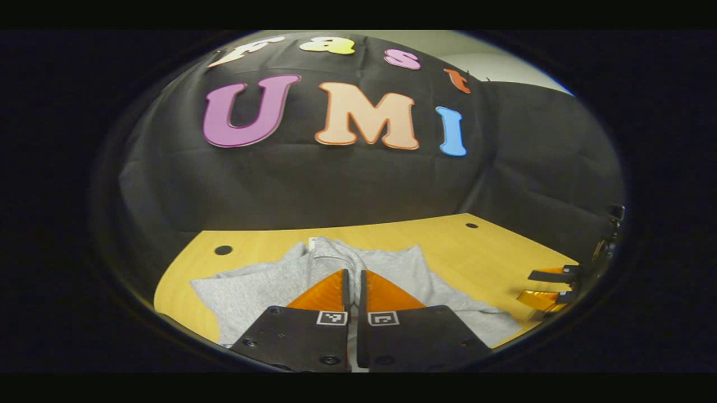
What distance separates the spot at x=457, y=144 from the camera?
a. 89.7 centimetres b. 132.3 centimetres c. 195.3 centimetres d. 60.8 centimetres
d.
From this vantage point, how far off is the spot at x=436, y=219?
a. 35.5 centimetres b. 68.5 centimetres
b.
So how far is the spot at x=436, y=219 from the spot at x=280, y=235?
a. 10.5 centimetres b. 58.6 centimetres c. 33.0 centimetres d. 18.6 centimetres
b.
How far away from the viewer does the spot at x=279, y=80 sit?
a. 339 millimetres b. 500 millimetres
a.
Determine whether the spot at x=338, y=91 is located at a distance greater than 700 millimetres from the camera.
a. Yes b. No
b.
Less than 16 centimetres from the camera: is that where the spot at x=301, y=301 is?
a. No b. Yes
b.
